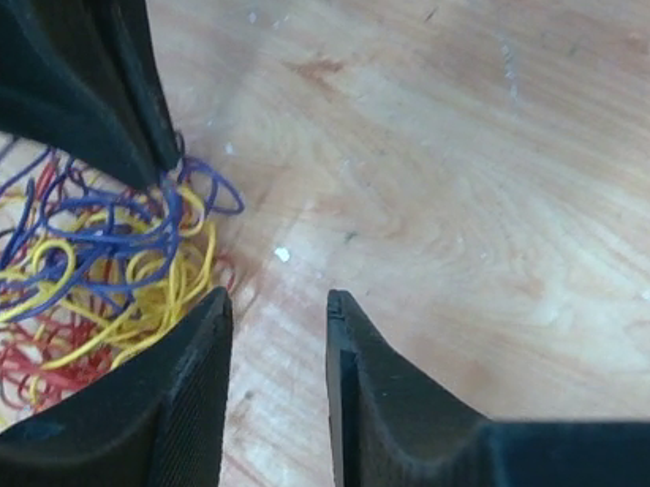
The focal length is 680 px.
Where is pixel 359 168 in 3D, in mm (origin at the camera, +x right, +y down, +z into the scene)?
(12, -27, 244)

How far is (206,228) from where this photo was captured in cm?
24.9

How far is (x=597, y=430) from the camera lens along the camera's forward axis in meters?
0.034

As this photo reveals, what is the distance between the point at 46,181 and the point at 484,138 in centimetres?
16.5

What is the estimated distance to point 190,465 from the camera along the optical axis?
0.309ft

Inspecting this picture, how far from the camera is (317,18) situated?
0.259m

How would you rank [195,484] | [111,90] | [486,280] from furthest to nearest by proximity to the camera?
[486,280] > [111,90] > [195,484]

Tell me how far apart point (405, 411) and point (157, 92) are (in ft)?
0.441

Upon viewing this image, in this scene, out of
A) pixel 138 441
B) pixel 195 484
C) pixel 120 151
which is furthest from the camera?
pixel 120 151

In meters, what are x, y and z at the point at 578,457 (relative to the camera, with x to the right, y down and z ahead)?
(0.012, 0.010, 0.033)

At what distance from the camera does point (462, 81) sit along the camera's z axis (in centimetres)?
24.1

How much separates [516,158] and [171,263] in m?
0.123

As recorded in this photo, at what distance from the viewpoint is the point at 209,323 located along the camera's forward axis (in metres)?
0.118

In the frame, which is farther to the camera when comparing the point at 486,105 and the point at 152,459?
the point at 486,105

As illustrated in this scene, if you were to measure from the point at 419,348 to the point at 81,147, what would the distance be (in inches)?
4.90

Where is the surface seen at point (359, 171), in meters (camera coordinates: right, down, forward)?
(0.012, -0.026, 0.244)

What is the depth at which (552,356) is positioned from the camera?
0.218m

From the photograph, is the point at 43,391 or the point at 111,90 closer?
the point at 111,90

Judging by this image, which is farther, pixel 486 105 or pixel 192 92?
pixel 192 92

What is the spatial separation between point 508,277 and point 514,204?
0.025 m

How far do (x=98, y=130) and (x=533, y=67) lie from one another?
0.148m

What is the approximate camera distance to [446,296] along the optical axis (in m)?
0.229

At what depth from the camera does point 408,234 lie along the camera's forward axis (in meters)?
0.235
